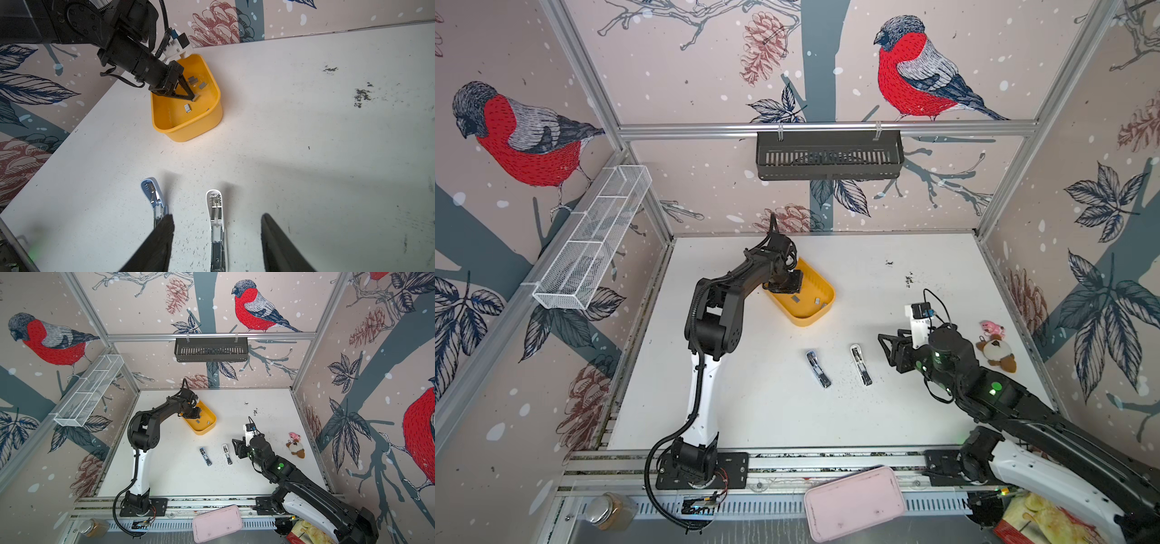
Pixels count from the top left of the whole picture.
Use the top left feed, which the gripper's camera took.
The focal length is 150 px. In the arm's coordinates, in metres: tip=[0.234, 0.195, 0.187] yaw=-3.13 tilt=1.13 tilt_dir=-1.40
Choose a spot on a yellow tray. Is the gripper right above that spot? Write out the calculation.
Yellow tray: pixel (195, 132)
Where the gripper would land: (252, 240)
Offset right in the picture ≈ -0.094 m
Offset up in the picture ≈ 0.191 m
Picture right, in the arm's axes = (cos(yaw), sin(yaw)) = (cos(-3.13), sin(-3.13)) = (-1.000, -0.012)
Picture up, in the arm's axes = (-sin(yaw), cos(yaw)) = (0.012, -1.000)
Move = offset right × picture right + offset up × picture up = -0.094 × (-1.000, -0.012) + 0.191 × (0.012, -1.000) = (0.096, -0.190) m
New position = tip + move = (0.234, 0.195) + (0.096, -0.190) = (0.330, 0.005) m
Length of the move = √(0.096² + (-0.190)²) = 0.213 m
Lined up (within 0.02 m)? 0.213 ≥ 0.02, so no
